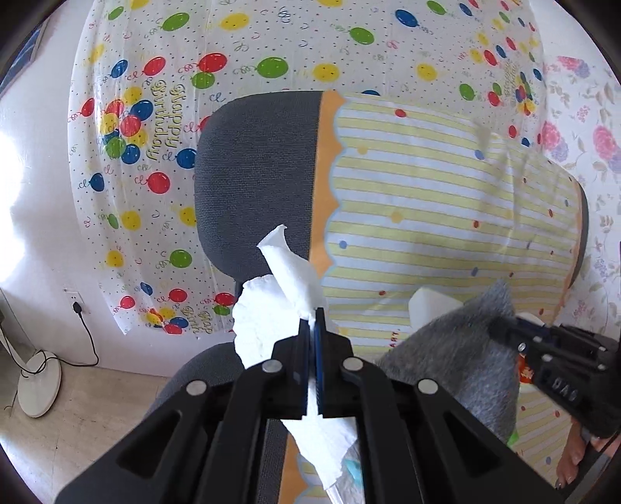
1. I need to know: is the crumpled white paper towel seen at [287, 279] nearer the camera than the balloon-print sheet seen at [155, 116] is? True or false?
True.
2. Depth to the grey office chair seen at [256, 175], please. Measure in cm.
27.7 cm.
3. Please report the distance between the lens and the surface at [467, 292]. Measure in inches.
11.7 in.
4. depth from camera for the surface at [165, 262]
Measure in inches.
17.8 in.
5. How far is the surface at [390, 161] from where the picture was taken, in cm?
25.9 cm.
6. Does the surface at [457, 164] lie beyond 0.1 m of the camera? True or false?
True.
